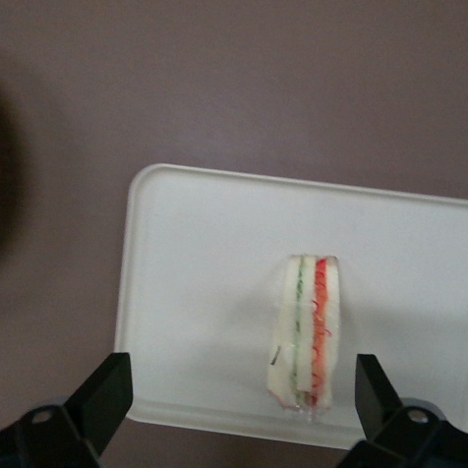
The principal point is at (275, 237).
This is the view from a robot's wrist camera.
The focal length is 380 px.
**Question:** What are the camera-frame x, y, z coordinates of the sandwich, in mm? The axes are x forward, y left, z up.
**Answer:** (361, -30, -89)

